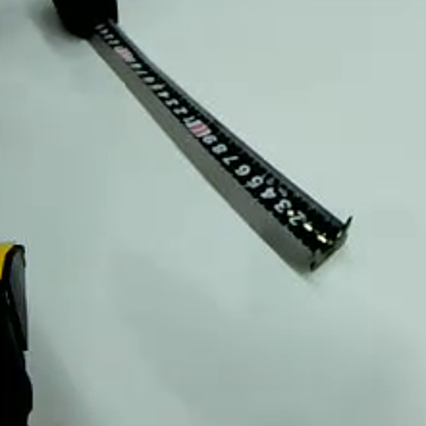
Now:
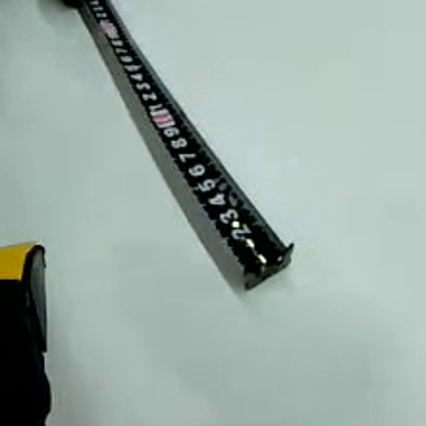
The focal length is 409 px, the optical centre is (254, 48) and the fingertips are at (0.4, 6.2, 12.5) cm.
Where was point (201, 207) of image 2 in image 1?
[255, 201]
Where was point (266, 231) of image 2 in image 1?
[320, 213]
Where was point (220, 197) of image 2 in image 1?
[270, 190]
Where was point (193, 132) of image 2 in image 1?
[231, 136]
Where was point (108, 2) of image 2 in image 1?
[118, 30]
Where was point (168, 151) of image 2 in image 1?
[212, 157]
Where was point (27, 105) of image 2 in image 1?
[52, 131]
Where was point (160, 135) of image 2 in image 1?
[201, 144]
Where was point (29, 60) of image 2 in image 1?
[45, 89]
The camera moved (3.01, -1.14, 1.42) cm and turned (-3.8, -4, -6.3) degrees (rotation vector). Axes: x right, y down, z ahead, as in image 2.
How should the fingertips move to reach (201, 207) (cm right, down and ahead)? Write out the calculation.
Same point in image 1: (255, 201)
Lens distortion: large, but it mostly cancels out here
With the camera's turn undone = (255, 201) rotated by (3.8, 4, 6.3) degrees = (268, 172)
Shift in x = 268 - 201 = 67 px
Pixels from centre = 268 - 254 = 14 px
Depth = (focal length × move right - pixels from centre × move ahead) / shift = (409 × 3.01 - 14 × 1.42) / 67 = (1231.09 - 19.88) / 67 = 1211.21 / 67 = 18.1 cm
Right of the camera ≈ -2.5 cm
Down from the camera ≈ 7.5 cm
From the fingertips = (right, down, depth) - fingertips = (-2.5, 7.5, 18.1) - (0.4, 6.2, 12.5) = (-2.9, 1.3, 5.6) cm
Between the fingers? no
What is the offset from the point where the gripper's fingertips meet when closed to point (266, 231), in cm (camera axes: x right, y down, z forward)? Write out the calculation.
Same point in image 1: (320, 213)
Lens distortion: large, but it mostly cancels out here
With the camera's turn undone = (320, 213) rotated by (3.8, 4, 6.3) degrees = (331, 192)
Shift in x = 331 - 266 = 65 px
Pixels from centre = 331 - 254 = 77 px
Depth = (focal length × move right - pixels from centre × move ahead) / shift = (409 × 3.01 - 77 × 1.42) / 65 = (1231.09 - 109.34) / 65 = 1121.75 / 65 = 17.3 cm
Right of the camera ≈ 0.5 cm
Down from the camera ≈ 8.3 cm
From the fingertips = (right, down, depth) - fingertips = (0.5, 8.3, 17.3) - (0.4, 6.2, 12.5) = (0.1, 2.1, 4.8) cm
Between the fingers? no
